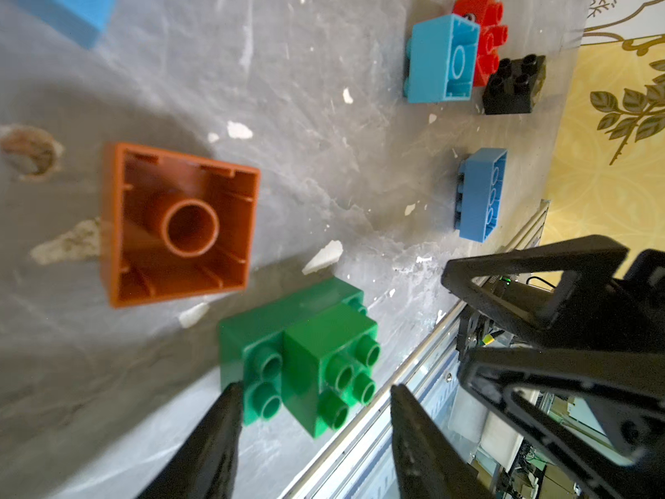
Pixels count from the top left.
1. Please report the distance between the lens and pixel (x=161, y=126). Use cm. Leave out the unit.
7.1
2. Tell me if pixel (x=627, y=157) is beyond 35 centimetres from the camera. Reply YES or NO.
YES.
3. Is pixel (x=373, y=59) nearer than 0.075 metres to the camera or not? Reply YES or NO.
NO.
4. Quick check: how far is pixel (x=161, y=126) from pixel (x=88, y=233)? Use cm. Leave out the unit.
3.2
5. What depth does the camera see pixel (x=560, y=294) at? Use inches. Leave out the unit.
5.7
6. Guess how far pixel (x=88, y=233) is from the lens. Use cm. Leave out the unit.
6.6
